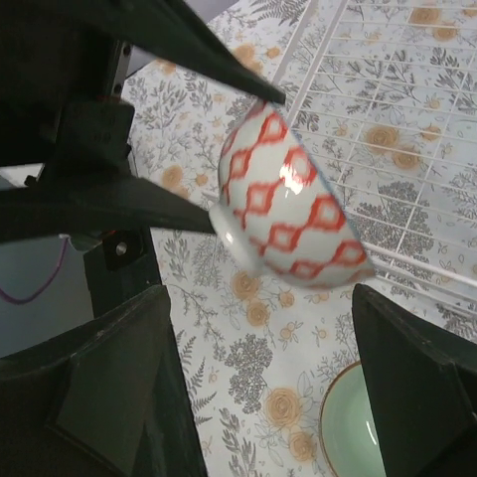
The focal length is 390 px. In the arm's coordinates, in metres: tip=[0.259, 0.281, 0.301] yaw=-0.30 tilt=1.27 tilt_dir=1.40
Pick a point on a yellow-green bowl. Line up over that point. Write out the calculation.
Yellow-green bowl: at (350, 447)
Where the gripper would land: (371, 358)
Offset right in the picture: about -0.020 m
Offset up in the picture: about -0.080 m
Picture right, in the arm's axes = (cos(yaw), sin(yaw)) = (cos(-0.30), sin(-0.30)) = (0.955, -0.296)
Picture up, in the arm's axes = (-sin(yaw), cos(yaw)) = (0.296, 0.955)
Move = offset right * picture right + offset up * picture up = -0.020 * (0.955, -0.296) + (-0.080) * (0.296, 0.955) = (-0.043, -0.070) m
Target = tip + move = (0.259, 0.281) + (-0.043, -0.070) = (0.216, 0.211) m
Distance to move = sqrt((-0.043)^2 + (-0.070)^2) = 0.082 m
Lined up before moving (within 0.02 m)? 0.082 >= 0.02, so no
